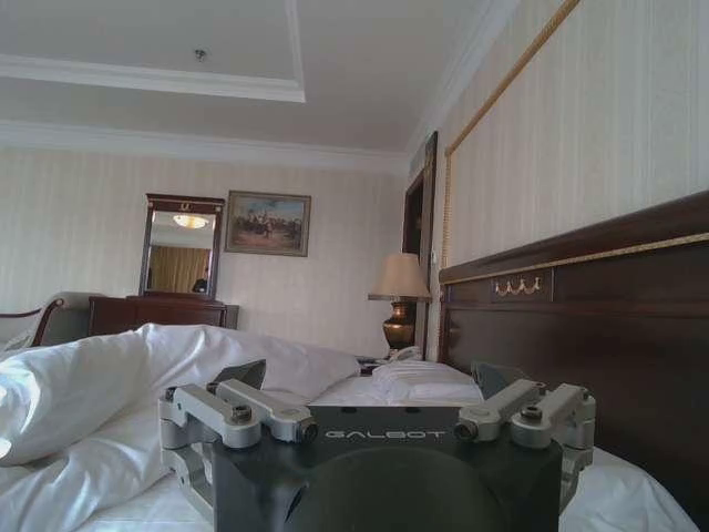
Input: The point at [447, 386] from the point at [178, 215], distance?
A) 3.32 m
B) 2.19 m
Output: A)
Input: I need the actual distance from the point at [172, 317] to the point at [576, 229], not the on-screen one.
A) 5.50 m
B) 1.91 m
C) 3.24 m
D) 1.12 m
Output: C)
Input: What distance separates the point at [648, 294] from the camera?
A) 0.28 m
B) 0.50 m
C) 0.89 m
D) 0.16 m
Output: C)
